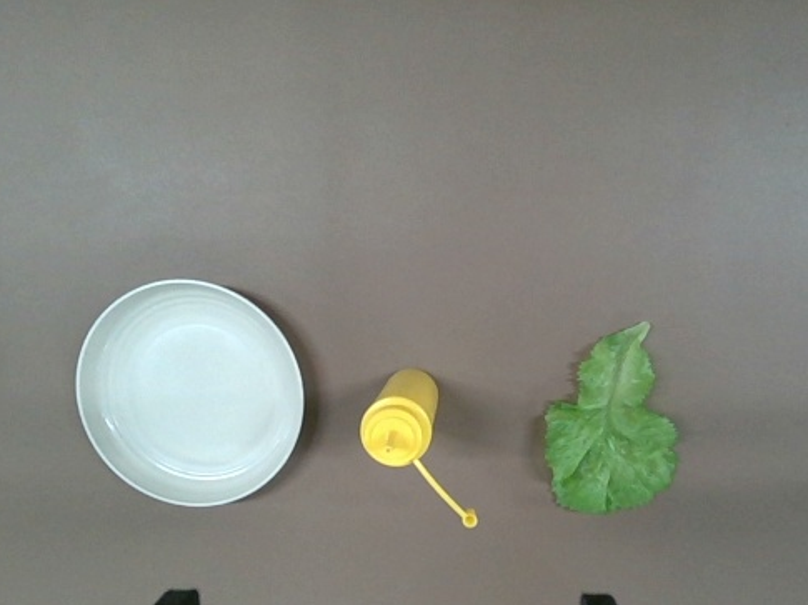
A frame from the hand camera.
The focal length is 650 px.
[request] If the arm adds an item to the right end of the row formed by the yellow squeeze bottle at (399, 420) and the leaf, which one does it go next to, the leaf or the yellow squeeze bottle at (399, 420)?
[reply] the leaf
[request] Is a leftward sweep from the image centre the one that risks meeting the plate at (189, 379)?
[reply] yes
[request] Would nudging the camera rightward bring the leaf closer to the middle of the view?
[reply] yes
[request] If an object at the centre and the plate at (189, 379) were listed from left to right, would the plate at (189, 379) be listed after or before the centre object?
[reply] before
